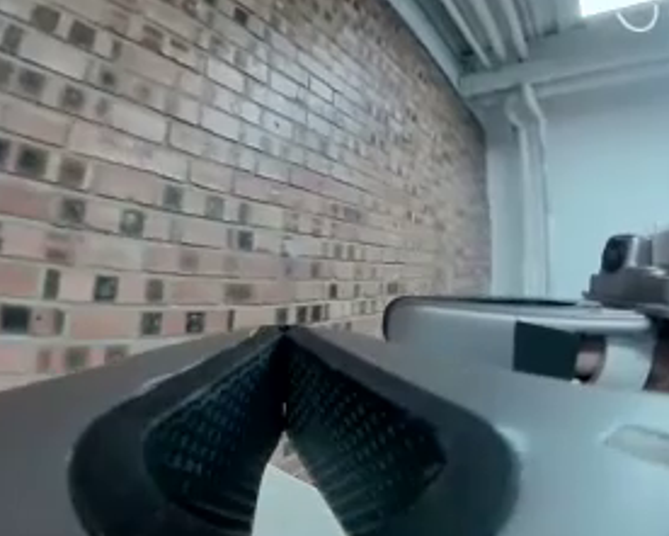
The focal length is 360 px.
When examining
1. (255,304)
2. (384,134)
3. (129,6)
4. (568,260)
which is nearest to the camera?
(129,6)

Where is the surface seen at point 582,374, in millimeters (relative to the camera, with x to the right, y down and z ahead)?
(91, 43, 130)

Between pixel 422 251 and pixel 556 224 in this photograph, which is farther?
pixel 556 224

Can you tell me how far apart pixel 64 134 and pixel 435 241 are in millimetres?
1696

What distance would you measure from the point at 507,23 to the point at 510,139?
124.7 cm

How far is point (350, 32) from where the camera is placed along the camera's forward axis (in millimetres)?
1171

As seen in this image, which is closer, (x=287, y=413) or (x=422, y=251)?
(x=287, y=413)

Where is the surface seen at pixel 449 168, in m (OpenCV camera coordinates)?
(0.703, -0.567, 2.131)

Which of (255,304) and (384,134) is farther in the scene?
(384,134)

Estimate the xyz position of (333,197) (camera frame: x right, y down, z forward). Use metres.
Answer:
(-0.002, -0.211, 1.112)

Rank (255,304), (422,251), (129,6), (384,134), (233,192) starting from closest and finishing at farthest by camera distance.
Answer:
(129,6)
(233,192)
(255,304)
(384,134)
(422,251)

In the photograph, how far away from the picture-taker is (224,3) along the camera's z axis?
0.69 metres

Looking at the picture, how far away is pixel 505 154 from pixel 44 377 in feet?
11.10

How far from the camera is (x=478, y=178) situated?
2.78 m

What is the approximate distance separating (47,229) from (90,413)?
574 mm

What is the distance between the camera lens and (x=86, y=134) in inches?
19.64

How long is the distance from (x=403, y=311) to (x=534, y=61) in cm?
277.9

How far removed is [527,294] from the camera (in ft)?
8.94

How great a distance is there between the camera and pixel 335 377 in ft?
0.32

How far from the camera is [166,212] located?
0.65 meters

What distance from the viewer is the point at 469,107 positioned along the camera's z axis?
8.608ft

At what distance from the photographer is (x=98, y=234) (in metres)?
0.55

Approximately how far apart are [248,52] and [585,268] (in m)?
2.87
